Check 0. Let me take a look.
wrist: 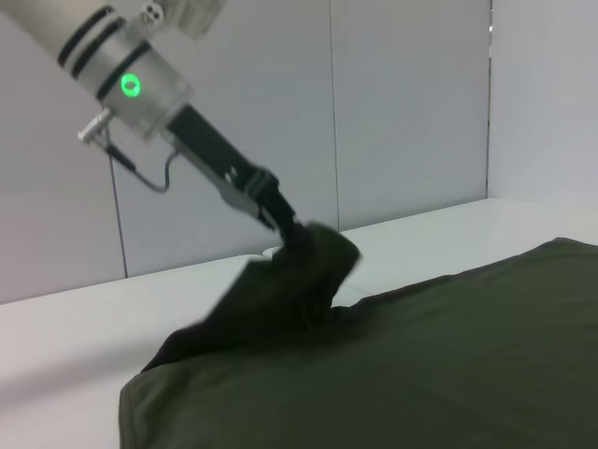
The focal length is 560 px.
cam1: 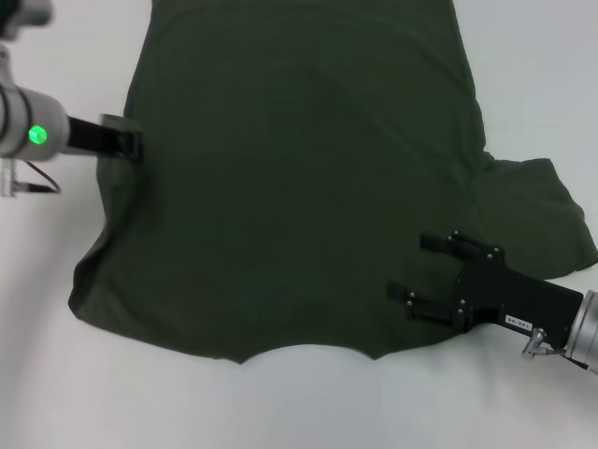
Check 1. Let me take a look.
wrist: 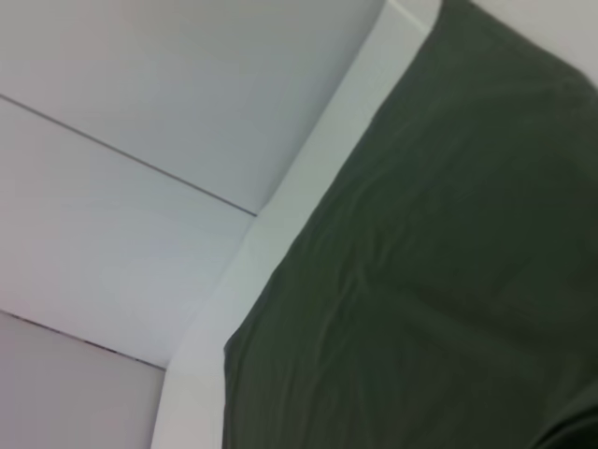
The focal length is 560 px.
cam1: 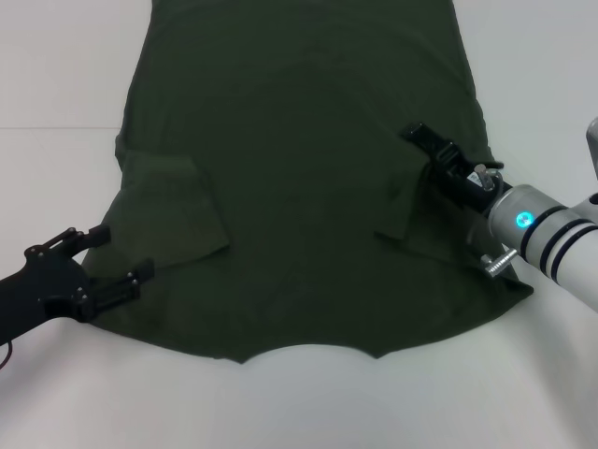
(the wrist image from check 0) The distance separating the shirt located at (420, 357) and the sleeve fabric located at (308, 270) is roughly 136 mm.
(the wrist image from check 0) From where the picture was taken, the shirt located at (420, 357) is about 499 mm away.
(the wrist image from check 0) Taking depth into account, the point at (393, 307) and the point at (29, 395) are 362 mm apart.
